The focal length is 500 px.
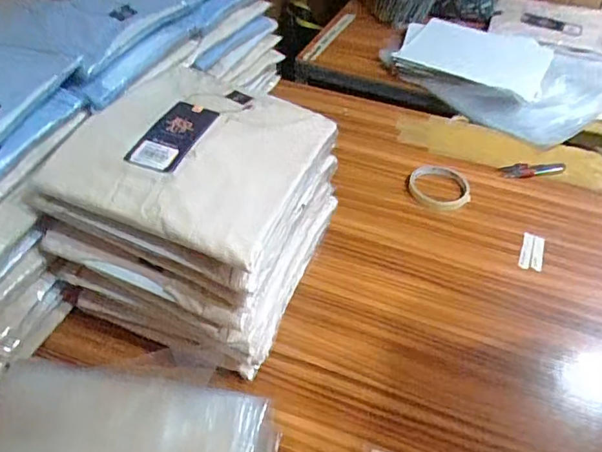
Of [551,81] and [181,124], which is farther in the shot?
[551,81]

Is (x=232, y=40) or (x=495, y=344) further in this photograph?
(x=232, y=40)

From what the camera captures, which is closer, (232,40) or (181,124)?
(181,124)

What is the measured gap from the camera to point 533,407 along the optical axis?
1.648 feet

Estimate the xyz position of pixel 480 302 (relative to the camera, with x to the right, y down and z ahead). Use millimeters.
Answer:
(213, 91, 593)

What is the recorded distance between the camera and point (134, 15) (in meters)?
0.539

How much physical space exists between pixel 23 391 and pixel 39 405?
2.2 cm

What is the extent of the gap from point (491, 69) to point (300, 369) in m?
0.781

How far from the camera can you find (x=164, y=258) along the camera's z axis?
438 millimetres

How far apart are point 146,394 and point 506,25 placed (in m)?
1.046

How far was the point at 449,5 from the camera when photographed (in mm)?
1118

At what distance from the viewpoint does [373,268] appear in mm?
624

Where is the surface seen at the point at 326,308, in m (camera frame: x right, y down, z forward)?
(0.030, 0.097, 0.582)

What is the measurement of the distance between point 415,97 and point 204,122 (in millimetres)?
529

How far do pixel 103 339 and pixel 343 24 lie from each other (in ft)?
2.668

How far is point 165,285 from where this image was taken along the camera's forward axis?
1.507 ft

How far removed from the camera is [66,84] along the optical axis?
486 millimetres

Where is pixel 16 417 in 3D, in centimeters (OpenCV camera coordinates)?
(-25.2, 17.0, 44.3)

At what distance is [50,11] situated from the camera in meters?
0.515

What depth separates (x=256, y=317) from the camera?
19.01 inches

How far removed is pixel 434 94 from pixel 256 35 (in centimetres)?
33.3

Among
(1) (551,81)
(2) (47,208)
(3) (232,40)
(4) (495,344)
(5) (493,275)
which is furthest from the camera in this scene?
(1) (551,81)

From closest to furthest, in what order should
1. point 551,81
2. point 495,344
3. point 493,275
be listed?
point 495,344, point 493,275, point 551,81
